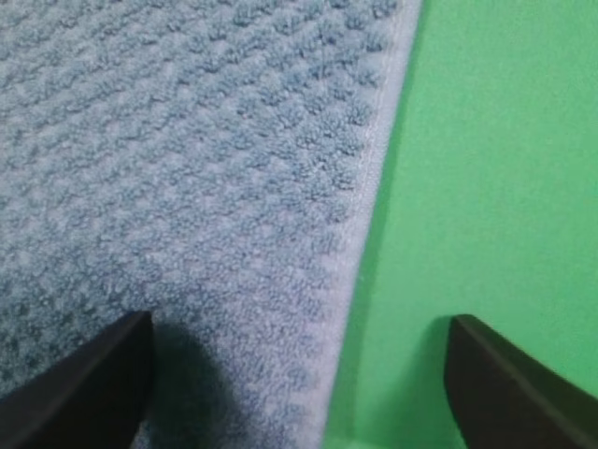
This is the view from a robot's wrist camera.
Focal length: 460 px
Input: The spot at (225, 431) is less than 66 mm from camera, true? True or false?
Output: False
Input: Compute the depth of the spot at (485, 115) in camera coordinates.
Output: 122 mm
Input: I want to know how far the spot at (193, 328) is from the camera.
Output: 126 mm
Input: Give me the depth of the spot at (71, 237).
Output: 128 mm
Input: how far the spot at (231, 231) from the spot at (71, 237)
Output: 44 mm
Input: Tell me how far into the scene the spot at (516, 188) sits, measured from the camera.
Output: 123 mm
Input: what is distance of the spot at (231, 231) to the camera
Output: 126 mm
